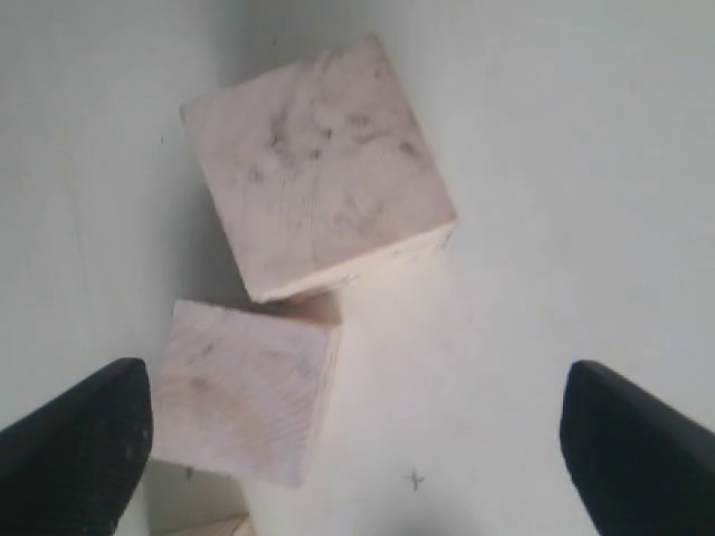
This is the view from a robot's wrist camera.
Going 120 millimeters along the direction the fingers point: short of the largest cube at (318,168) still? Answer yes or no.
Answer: No.
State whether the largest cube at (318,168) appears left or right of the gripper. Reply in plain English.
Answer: Left, that's it.
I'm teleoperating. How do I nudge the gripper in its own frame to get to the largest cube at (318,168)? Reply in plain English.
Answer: Move 13 millimeters to the left, 34 millimeters up and 84 millimeters forward.
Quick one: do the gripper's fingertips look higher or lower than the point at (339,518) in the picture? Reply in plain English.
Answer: The gripper's fingertips are higher in the picture.
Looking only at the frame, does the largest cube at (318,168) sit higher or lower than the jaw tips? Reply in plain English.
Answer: The largest cube at (318,168) is higher in the frame.
